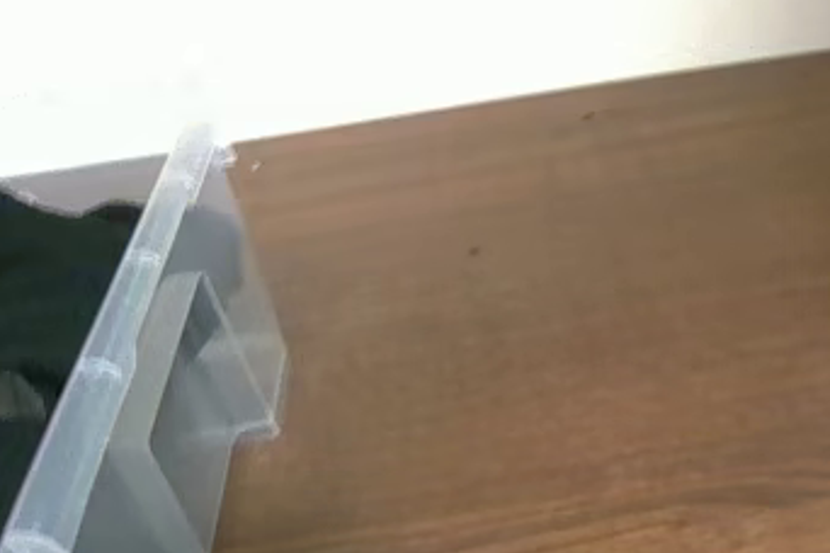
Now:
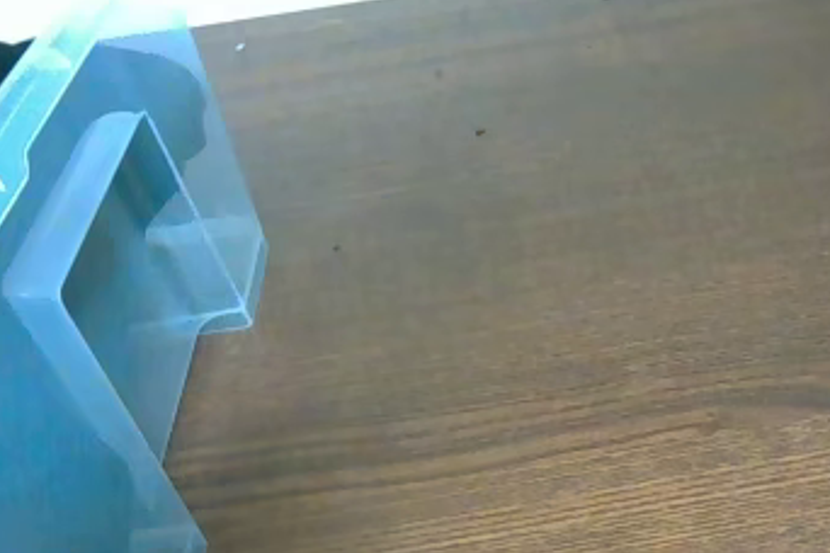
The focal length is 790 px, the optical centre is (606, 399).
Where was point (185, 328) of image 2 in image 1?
[222, 439]
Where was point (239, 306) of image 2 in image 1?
[267, 417]
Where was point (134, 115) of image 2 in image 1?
[195, 275]
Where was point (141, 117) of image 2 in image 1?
[200, 276]
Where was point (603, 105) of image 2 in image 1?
[583, 223]
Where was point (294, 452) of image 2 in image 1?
[321, 551]
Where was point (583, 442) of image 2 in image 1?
[570, 539]
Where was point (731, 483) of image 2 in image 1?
out of view
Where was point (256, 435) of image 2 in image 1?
[286, 536]
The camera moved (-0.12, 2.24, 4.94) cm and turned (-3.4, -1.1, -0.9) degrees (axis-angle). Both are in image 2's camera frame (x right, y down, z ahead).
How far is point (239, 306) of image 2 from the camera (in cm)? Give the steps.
In image 1: (267, 417)
Lens distortion: small
Corrected for the turn = (267, 417) rotated by (3.4, 1.1, 0.9) degrees = (285, 365)
Parallax in y = 365 - 306 = 59 px
Pixels from centre = 365 - 399 = -34 px
Depth = (focal length · move down - pixels from centre · move ahead) / parallax = (790 · 2.24 - (-34) · 4.94) / 59 = (1769.6 - (-167.96)) / 59 = 1937.56 / 59 = 32.8 cm
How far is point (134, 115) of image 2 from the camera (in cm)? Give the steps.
In image 1: (195, 275)
Lens distortion: small
Corrected for the turn = (195, 275) rotated by (3.4, 1.1, 0.9) degrees = (212, 222)
Parallax in y = 222 - 115 = 107 px
Pixels from centre = 222 - 399 = -177 px
Depth = (focal length · move down - pixels from centre · move ahead) / parallax = (790 · 2.24 - (-177) · 4.94) / 107 = (1769.6 - (-874.38)) / 107 = 2643.98 / 107 = 24.7 cm
